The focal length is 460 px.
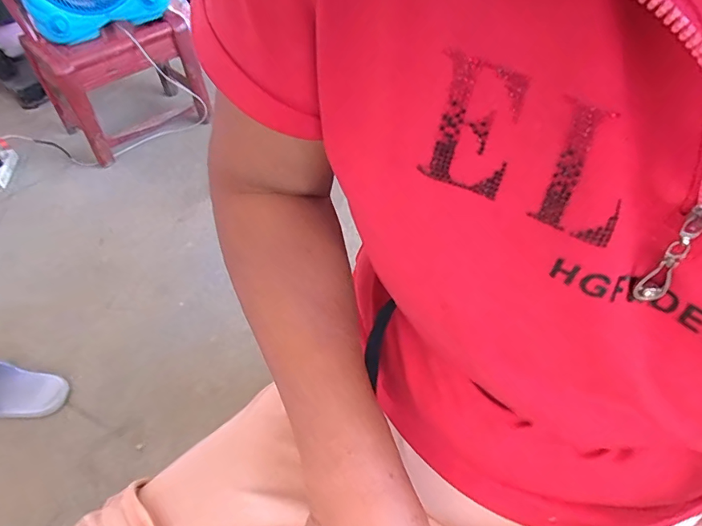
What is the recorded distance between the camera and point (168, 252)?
110.3cm

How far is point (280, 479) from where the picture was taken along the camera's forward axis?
1.245 feet

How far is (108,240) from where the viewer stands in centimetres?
111.4

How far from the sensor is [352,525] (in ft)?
0.836

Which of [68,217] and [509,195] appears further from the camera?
[68,217]

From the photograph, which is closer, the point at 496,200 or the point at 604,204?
the point at 604,204

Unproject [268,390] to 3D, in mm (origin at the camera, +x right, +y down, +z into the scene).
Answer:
(-82, 127, 452)

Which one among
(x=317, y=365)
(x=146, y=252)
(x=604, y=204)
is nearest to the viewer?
(x=604, y=204)

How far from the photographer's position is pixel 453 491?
0.337 m

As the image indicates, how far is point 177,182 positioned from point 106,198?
183 mm

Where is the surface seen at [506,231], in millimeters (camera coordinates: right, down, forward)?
(62, -13, 180)

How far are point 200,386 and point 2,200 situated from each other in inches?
30.17

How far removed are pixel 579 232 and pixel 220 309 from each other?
3.034 feet

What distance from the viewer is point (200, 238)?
113.5 cm

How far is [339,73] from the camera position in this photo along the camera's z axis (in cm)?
18.2

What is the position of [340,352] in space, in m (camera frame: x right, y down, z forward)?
(-0.006, 0.056, 0.285)

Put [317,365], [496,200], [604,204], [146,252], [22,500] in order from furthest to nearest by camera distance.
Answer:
[146,252] → [22,500] → [317,365] → [496,200] → [604,204]

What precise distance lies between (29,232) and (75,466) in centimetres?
61.9

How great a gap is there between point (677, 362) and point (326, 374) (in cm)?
17.6

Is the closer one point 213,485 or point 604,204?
point 604,204

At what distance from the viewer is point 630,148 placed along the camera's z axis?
5.68 inches

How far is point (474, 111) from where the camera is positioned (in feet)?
0.541

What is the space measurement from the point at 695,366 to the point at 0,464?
0.971 meters
